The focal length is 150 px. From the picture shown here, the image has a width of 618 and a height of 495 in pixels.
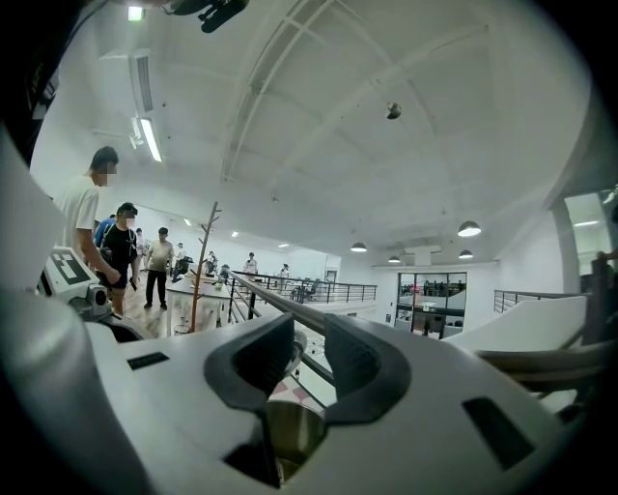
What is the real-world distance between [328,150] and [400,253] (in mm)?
5282

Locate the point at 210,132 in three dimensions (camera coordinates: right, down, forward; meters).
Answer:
(-1.909, -2.130, 2.055)

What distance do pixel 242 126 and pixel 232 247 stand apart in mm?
4322

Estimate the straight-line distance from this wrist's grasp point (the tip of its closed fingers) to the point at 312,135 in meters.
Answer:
3.069

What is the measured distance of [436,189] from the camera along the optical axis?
2969 millimetres

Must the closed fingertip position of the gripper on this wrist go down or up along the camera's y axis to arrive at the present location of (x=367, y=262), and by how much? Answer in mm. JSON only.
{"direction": "down", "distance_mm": 786}

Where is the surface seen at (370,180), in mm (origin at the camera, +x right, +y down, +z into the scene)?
(1511, -1614, 3364)

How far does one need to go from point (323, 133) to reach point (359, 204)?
2638 millimetres

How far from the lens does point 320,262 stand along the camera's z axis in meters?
5.880

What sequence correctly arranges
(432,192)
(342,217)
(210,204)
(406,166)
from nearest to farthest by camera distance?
(406,166) < (432,192) < (210,204) < (342,217)

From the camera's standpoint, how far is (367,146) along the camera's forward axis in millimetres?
2434

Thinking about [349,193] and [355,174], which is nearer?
[355,174]

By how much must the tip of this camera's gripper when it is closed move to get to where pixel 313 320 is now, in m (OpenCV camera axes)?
(0.018, 0.267, 0.460)

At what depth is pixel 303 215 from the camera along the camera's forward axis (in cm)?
492.9

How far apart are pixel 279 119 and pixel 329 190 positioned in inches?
93.20

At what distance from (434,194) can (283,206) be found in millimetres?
4494

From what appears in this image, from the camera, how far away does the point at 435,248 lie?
15.046 ft

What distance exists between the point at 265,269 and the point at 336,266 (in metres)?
2.856

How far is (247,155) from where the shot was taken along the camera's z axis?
289.6 centimetres

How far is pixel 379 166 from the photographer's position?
287.7cm

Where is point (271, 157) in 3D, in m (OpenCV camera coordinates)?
(-0.880, -1.974, 2.963)

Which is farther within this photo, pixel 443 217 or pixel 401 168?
pixel 443 217

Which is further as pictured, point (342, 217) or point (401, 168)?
point (342, 217)

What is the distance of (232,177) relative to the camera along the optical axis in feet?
11.827

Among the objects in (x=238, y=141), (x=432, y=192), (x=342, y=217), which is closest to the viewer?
(x=238, y=141)

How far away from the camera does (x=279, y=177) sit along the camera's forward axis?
3.673 meters

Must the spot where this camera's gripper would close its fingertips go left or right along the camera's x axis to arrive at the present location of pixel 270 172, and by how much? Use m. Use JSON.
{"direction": "left", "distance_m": 1.028}
